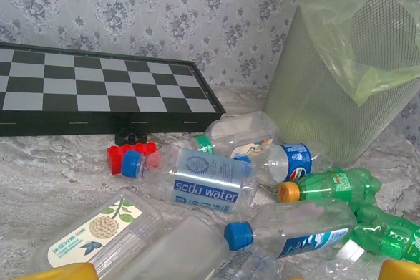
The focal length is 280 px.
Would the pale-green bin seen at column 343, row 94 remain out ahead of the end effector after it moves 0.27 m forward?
yes
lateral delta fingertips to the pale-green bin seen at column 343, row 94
15.3 cm to the right
